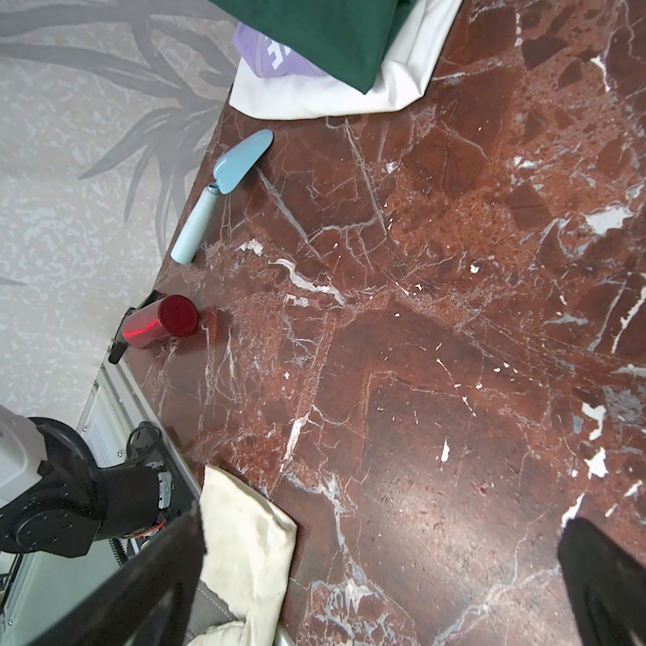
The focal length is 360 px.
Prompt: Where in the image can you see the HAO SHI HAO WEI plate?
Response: I don't see any HAO SHI HAO WEI plate in this image.

